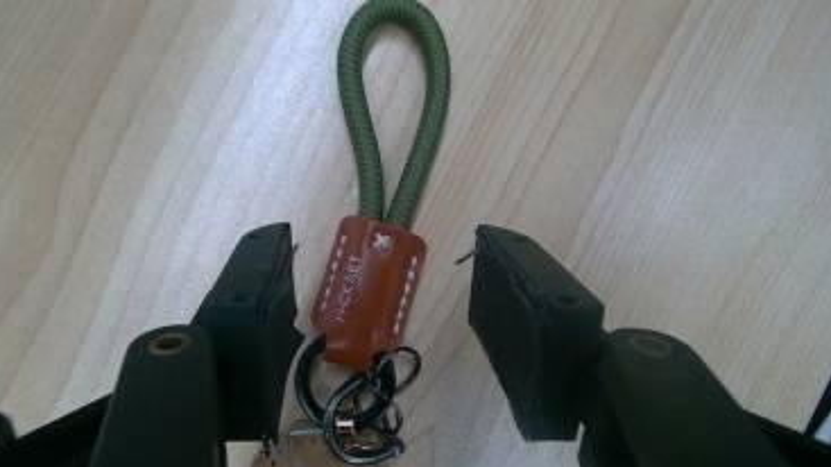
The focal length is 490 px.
The length of the brown leather tag @ x=374, y=266 is what? I need it in mm. Roughly is fine.
=> 39mm
check: width of the brown leather tag @ x=374, y=266 < 10mm?
=> No
Compute the depth of the brown leather tag @ x=374, y=266 in camera coordinates. I need it in mm. Roughly is fine.
=> 132mm
